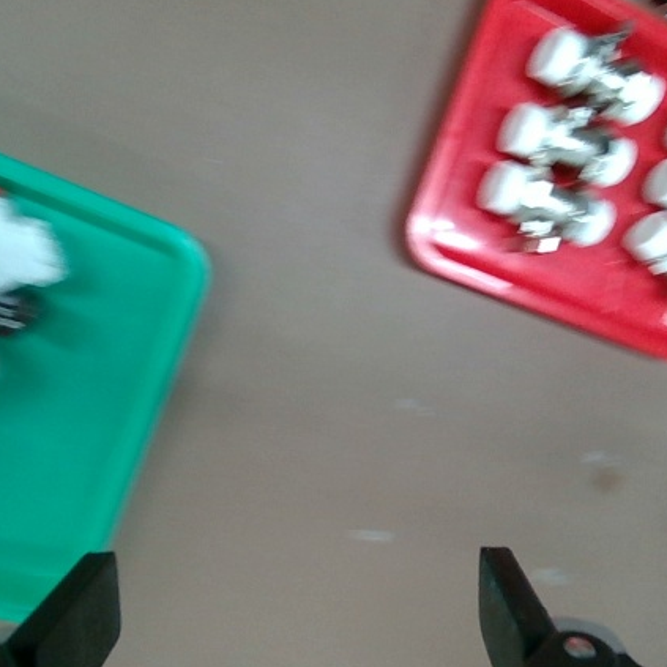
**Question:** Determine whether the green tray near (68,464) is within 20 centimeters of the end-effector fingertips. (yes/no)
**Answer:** No.

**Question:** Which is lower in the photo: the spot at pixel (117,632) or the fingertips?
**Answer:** The spot at pixel (117,632).

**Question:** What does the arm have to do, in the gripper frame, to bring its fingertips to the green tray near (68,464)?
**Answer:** Left by 20.7 centimeters, down by 7.3 centimeters, forward by 31.5 centimeters.

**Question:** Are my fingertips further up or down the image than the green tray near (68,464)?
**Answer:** Down.

